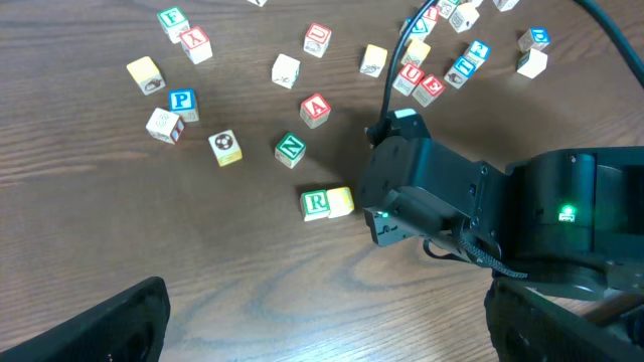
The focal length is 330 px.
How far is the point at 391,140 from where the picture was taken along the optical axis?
0.808ft

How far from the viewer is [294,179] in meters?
0.430

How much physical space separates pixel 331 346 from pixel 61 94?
0.456 metres

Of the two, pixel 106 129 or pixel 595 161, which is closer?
pixel 595 161

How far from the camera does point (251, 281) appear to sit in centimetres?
38.4

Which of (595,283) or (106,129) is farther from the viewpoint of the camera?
(106,129)

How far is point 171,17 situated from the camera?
436 mm

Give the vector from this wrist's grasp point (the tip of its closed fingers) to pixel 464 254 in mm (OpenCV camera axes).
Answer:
(99, 18, 132)

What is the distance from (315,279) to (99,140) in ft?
1.038

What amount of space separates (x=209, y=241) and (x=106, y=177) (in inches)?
5.78

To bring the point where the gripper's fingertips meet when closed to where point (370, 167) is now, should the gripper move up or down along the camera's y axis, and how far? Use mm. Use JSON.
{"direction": "up", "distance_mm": 45}

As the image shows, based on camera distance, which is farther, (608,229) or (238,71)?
(238,71)

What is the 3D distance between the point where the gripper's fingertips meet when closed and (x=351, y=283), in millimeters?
324

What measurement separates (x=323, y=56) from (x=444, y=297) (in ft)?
1.247

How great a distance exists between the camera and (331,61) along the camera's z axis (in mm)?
495

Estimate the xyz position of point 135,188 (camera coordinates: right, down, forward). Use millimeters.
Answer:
(-227, 8, 391)

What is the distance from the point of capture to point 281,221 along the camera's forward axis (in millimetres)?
411

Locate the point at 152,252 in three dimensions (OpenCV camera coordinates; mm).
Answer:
(-198, 82, 373)

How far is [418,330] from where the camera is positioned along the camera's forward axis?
0.400 metres

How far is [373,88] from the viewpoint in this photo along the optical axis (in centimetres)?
49.4

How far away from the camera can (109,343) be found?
75 millimetres

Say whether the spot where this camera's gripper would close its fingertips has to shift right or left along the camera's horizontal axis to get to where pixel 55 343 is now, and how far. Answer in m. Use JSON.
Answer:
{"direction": "left", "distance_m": 0.050}

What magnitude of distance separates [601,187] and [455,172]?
80 millimetres

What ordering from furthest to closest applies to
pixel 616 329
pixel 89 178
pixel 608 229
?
pixel 616 329 → pixel 89 178 → pixel 608 229

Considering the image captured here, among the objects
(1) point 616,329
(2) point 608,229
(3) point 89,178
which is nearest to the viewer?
(2) point 608,229

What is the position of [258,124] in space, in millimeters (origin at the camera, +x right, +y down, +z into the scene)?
(-90, -78, 444)

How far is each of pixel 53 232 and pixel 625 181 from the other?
1.671 feet
